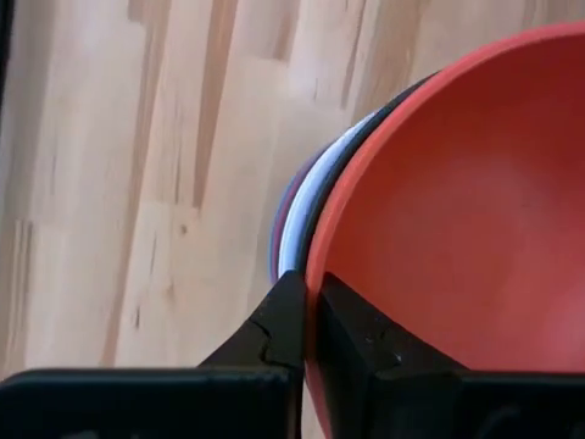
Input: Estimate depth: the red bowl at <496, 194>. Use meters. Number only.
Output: 0.141
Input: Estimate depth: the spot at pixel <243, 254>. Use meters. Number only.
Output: 0.290
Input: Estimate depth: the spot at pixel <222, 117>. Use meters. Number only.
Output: 0.280
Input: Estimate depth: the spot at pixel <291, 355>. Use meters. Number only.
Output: 0.063
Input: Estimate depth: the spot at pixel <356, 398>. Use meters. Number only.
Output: 0.068
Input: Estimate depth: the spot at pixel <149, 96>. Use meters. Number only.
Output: 0.271
